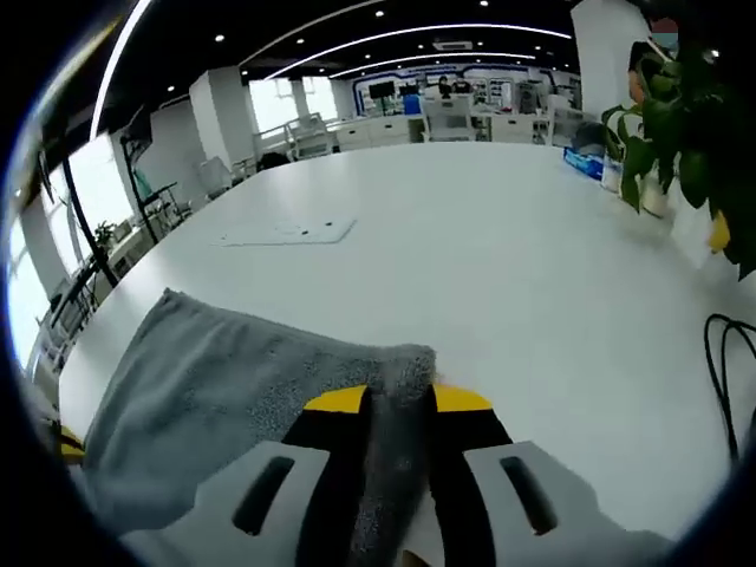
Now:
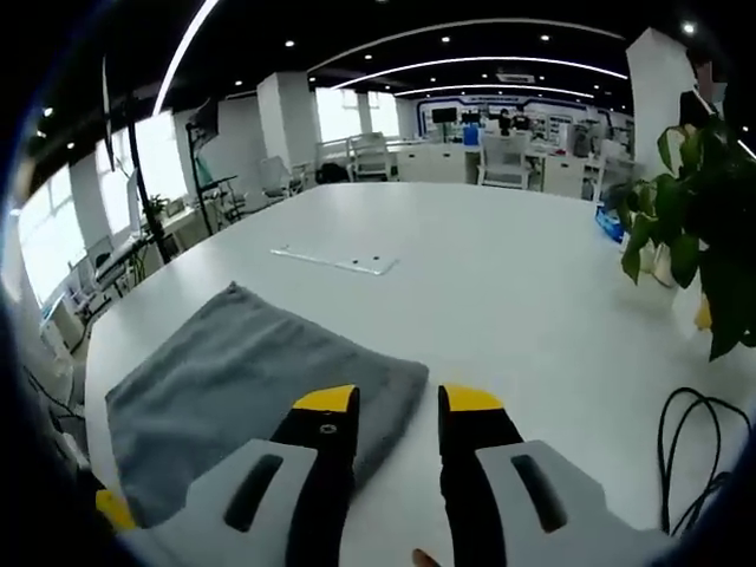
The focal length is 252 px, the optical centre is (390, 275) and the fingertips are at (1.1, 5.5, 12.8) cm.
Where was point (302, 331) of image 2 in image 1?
[247, 332]
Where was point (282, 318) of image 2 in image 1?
[222, 320]
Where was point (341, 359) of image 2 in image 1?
[301, 363]
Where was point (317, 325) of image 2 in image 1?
[264, 320]
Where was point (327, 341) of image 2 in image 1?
[279, 341]
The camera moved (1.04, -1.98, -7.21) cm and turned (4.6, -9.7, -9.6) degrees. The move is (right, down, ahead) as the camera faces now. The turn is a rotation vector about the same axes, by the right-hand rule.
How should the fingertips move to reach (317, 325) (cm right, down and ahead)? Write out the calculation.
Match in image 1: (264, 320)
Lens distortion: small
Without the rotation = (264, 320) rotated by (-4.6, 9.7, 9.6) degrees = (305, 320)
Disparity in x = 305 - 317 = -12 px
Pixels from centre = 305 - 390 = -85 px
Depth = (focal length * move right - pixels from centre * move ahead) / disparity = (252 * 1.04 - (-85) * (-7.21)) / (-12) = (262.08 - 612.85) / (-12) = -350.77 / (-12) = 29.2 cm
Right of the camera ≈ -8.9 cm
Down from the camera ≈ 6.0 cm
From the fingertips = (right, down, depth) - fingertips = (-8.9, 6.0, 29.2) - (1.1, 5.5, 12.8) = (-10.0, 0.5, 16.4) cm
Is that point where the fingertips would close? no
